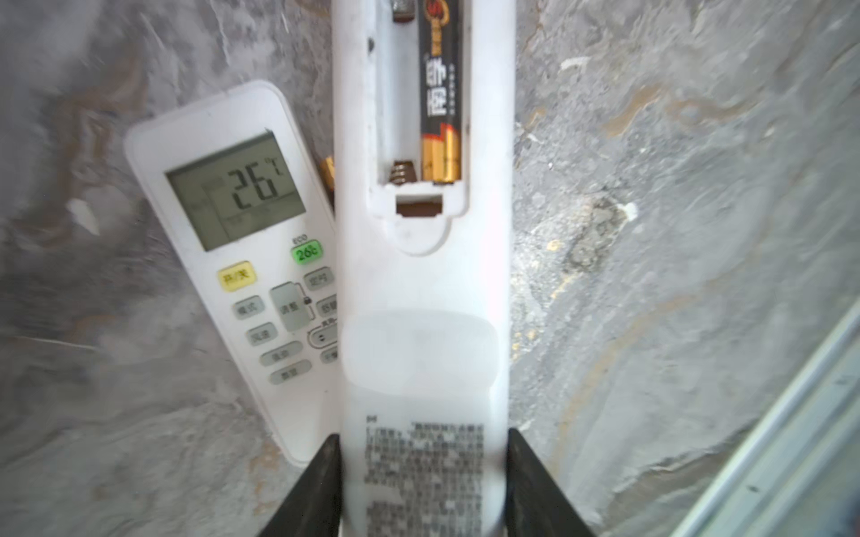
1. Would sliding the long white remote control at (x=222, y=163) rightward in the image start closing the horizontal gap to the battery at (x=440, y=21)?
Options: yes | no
yes
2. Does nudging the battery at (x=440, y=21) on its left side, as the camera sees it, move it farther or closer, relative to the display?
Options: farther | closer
farther
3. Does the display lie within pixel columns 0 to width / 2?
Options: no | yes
yes
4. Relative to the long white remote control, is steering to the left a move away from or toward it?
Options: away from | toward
toward
